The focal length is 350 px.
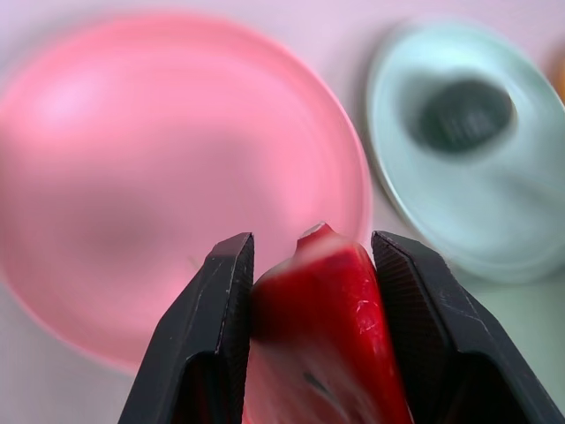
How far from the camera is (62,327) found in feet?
0.519

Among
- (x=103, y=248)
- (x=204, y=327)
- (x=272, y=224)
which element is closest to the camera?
(x=204, y=327)

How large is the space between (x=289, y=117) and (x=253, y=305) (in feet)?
0.517

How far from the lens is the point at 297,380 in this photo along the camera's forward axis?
80mm

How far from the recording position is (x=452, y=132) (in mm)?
228

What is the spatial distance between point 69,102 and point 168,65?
0.057m

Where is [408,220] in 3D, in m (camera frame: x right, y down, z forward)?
(0.083, 0.004, 0.230)

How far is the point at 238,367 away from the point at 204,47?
0.192 m

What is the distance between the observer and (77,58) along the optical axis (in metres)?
0.178

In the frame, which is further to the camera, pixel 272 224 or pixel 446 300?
pixel 272 224

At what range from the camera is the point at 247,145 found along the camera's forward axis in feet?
0.689

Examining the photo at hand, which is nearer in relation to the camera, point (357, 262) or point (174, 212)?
point (357, 262)

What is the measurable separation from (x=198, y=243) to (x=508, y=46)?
287mm

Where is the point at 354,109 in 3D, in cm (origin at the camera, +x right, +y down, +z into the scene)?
(4.9, -7.2, 23.8)

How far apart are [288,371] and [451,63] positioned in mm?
278

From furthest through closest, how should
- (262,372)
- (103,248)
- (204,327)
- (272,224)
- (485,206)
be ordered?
(485,206) → (272,224) → (103,248) → (262,372) → (204,327)

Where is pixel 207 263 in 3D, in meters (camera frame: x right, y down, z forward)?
(-0.017, 0.011, 0.080)

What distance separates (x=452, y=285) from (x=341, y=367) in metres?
0.027

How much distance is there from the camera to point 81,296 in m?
0.163

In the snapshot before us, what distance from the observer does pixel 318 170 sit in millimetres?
217

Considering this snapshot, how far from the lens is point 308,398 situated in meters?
0.079

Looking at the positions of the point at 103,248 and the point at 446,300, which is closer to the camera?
the point at 446,300

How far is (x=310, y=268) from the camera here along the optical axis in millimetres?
73
